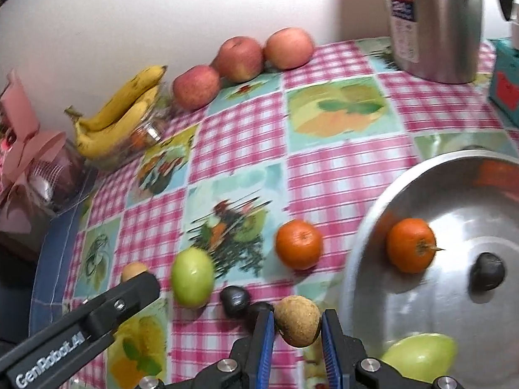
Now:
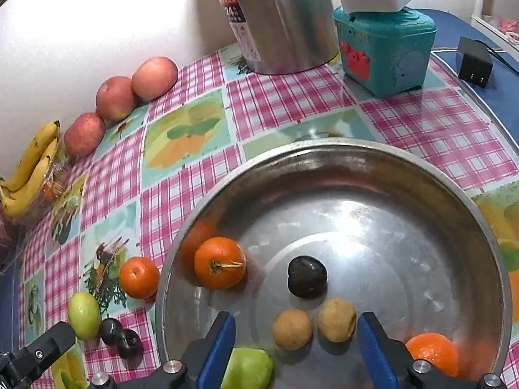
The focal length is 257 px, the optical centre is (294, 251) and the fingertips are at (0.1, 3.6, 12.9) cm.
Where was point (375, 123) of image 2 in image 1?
out of view
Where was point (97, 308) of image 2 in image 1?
[212, 271]
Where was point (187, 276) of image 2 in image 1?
[375, 252]
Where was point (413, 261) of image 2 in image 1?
out of view
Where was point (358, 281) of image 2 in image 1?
out of view
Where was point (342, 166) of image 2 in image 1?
[514, 181]
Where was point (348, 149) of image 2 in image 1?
out of view
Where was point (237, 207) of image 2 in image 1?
[427, 194]
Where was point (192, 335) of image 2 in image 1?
[370, 315]
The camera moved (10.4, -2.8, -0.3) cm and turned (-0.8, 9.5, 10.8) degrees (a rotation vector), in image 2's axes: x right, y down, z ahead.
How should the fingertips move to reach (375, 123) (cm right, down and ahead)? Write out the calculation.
Match in image 1: out of view, so can't triangulate
Depth ≈ 20.3 cm
Right of the camera ≈ 7.3 cm
Down from the camera ≈ -11.5 cm
Offset = (right, down, depth) - fingertips = (7.3, -11.5, 20.3) - (0.1, 3.6, 12.9) = (7.2, -15.1, 7.4) cm
Between the fingers? no
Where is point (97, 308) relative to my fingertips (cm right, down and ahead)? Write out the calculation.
Match in image 1: (212, 271)
Lens distortion: too large to triangulate
Depth ≈ 19.7 cm
Right of the camera ≈ -19.7 cm
Down from the camera ≈ 5.7 cm
Offset = (right, down, depth) - fingertips = (-19.7, 5.7, 19.7) - (0.1, 3.6, 12.9) = (-19.8, 2.1, 6.8) cm
Between the fingers? no
